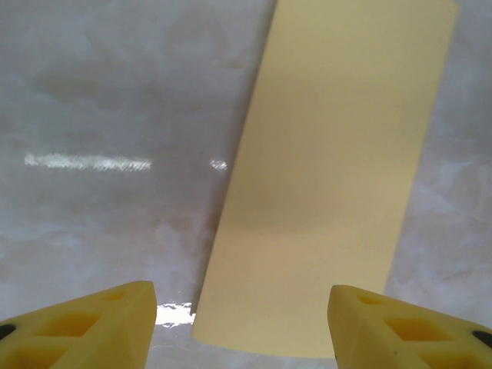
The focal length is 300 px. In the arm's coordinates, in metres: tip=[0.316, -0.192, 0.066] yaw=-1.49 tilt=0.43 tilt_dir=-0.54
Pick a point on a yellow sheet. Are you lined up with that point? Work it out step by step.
Yellow sheet: at (350, 69)
Going straight down, the gripper lands at: (214, 246)
Error right in the picture ≈ 0.066 m
Error up in the picture ≈ 0.086 m
Picture right, in the arm's axes = (cos(yaw), sin(yaw)) = (cos(-1.49), sin(-1.49)) = (0.081, -0.997)
Picture up, in the arm's axes = (-sin(yaw), cos(yaw)) = (0.997, 0.081)
Move = error right × picture right + error up × picture up = 0.066 × (0.081, -0.997) + 0.086 × (0.997, 0.081) = (0.091, -0.059) m
Target = tip + move = (0.316, -0.192) + (0.091, -0.059) = (0.407, -0.251) m
Length of the move = √(0.091² + (-0.059)²) = 0.108 m
Lined up (within 0.02 m)? 0.108 ≥ 0.02, so no
